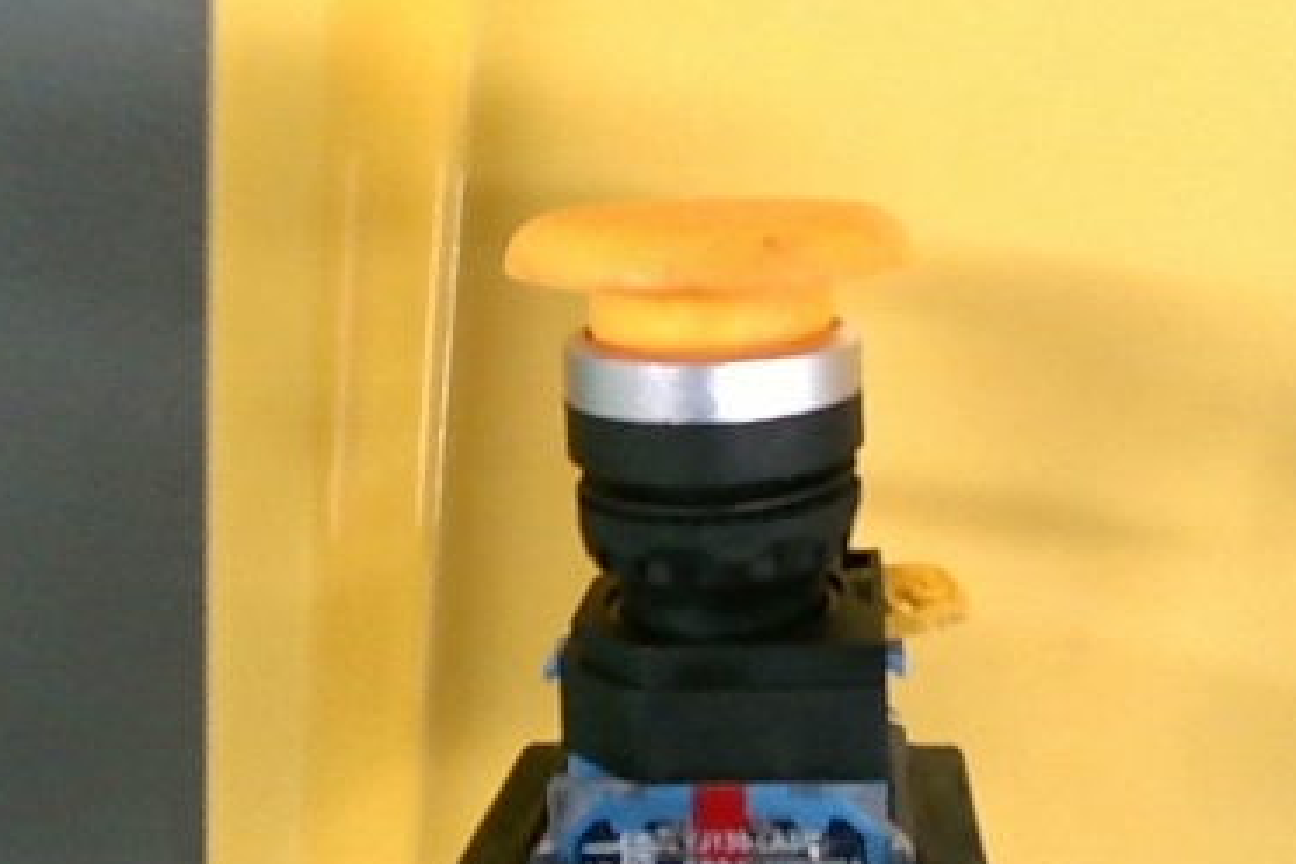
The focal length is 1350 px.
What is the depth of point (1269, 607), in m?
0.22
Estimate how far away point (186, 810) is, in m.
0.24
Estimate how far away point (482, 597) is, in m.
0.22
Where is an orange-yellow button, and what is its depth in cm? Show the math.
Position in the image: (733, 273)
Opposite edges: (513, 278), (848, 278)
Apparent size = 848 - 513 = 335 px
Physical size ≈ 3.5 cm
Distance = focal length * physical size / apparent size = 1350 * 3.5 / 335 = 14.1 cm
